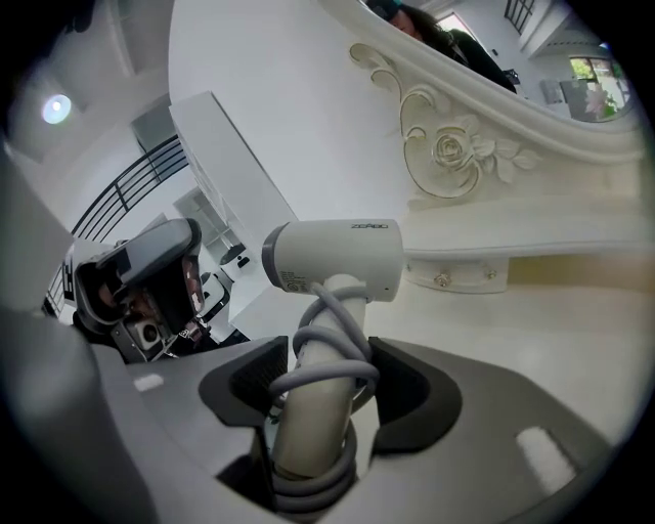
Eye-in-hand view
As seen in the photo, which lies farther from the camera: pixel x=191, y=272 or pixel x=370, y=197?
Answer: pixel x=370, y=197
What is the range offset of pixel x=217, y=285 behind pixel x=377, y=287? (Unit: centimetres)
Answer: 164.0 centimeters
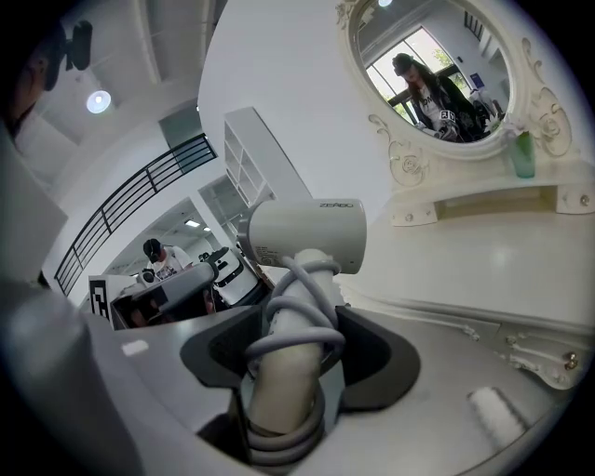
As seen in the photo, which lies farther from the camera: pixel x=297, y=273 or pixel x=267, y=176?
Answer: pixel x=267, y=176
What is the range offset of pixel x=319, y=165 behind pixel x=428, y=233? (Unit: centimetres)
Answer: 46.8 centimeters
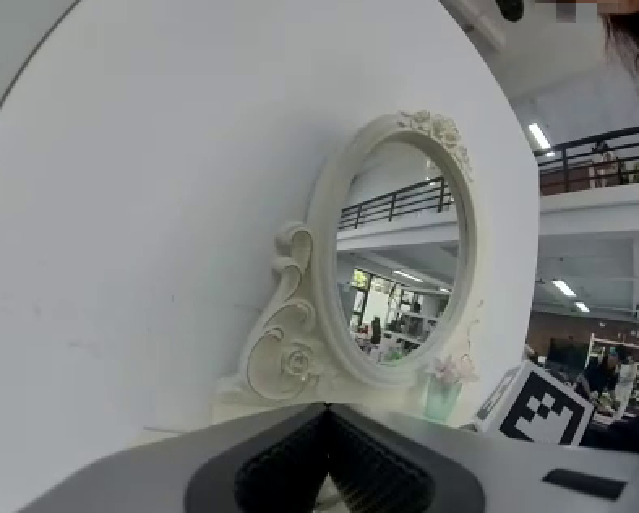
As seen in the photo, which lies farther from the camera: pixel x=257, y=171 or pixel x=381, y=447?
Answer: pixel x=257, y=171
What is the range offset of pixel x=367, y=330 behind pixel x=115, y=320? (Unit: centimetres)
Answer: 16.2 centimeters
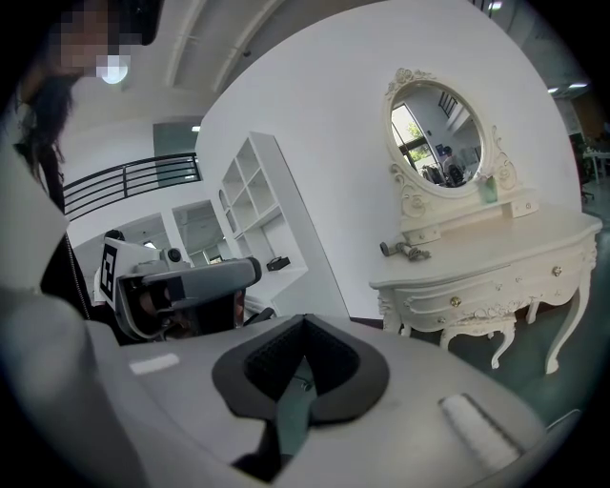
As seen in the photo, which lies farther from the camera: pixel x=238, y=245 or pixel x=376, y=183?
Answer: pixel x=238, y=245
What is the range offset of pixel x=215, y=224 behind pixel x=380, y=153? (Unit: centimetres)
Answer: 294.4 centimeters
